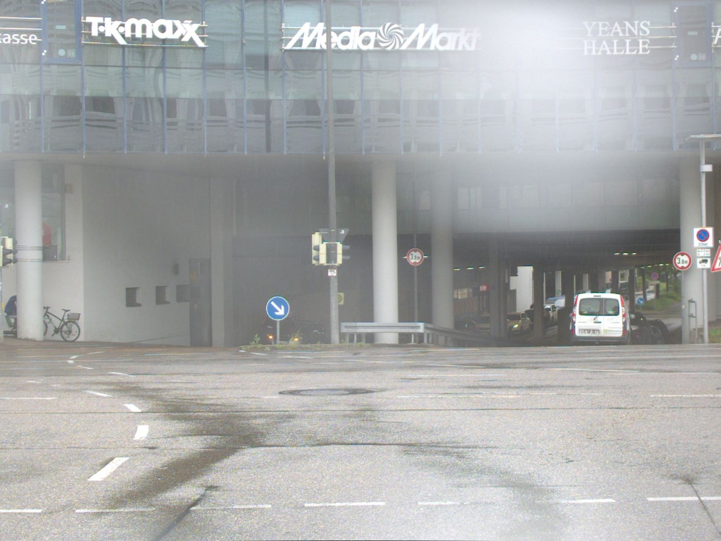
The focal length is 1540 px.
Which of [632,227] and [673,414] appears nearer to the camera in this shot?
[673,414]

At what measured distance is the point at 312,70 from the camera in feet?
153

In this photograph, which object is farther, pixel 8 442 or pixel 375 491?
pixel 8 442

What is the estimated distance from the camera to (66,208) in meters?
49.6

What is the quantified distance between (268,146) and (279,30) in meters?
3.50

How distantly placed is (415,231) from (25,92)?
19166mm

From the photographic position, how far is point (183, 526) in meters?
9.02

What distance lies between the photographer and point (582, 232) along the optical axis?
66687mm

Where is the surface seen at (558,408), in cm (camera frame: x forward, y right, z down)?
(1685, 215, 149)

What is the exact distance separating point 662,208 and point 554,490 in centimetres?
4689

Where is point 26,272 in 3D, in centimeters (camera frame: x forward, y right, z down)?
(4901, -1060, 4)

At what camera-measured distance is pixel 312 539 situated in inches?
334

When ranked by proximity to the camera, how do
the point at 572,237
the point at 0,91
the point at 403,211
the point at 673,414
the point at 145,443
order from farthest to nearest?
the point at 572,237 → the point at 403,211 → the point at 0,91 → the point at 673,414 → the point at 145,443

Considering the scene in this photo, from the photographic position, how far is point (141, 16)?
4481 centimetres

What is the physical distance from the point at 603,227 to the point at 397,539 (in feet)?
161

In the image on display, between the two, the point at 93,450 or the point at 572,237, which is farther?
the point at 572,237

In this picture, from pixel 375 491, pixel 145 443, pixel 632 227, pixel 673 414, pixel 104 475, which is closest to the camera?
pixel 375 491

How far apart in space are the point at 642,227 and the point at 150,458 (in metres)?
45.3

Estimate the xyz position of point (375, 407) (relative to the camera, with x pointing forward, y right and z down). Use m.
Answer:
(17.33, 0.17, 1.53)

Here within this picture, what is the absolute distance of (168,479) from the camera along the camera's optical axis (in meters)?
11.4

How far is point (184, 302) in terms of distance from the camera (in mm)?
56244

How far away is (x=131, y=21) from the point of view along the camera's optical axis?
44538 mm

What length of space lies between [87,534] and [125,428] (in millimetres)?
6735
